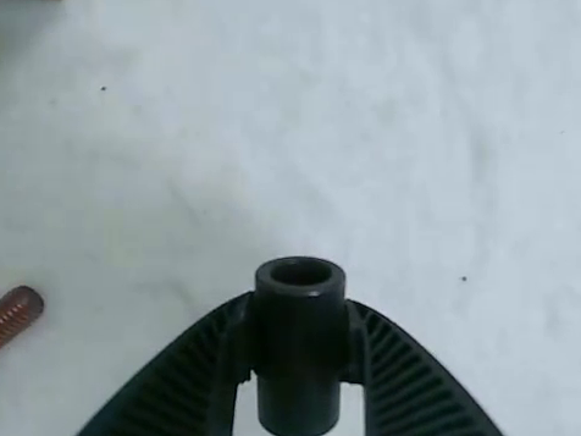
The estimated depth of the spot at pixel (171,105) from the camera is 5.8in.
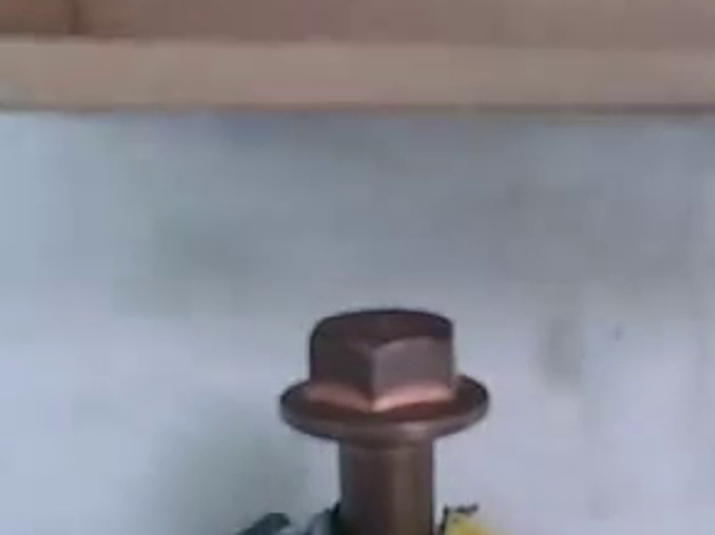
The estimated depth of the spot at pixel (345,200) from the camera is 5.7in.
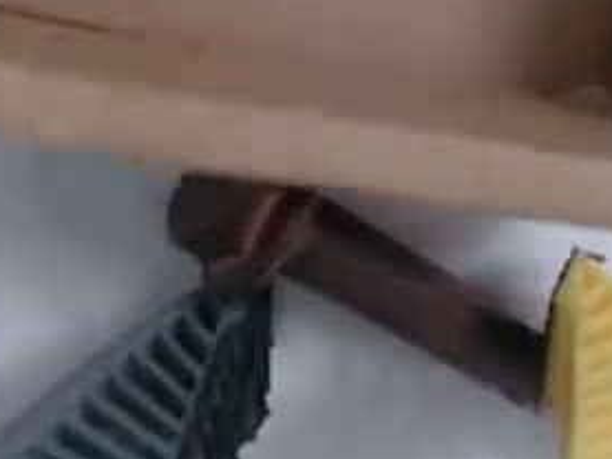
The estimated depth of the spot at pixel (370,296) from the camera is 4.8in.
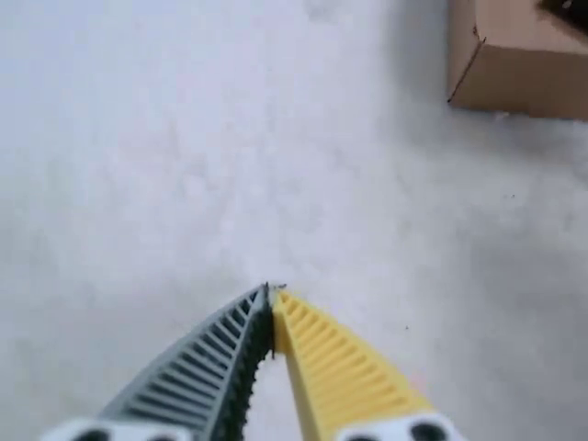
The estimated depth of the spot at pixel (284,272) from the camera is 6.7in.
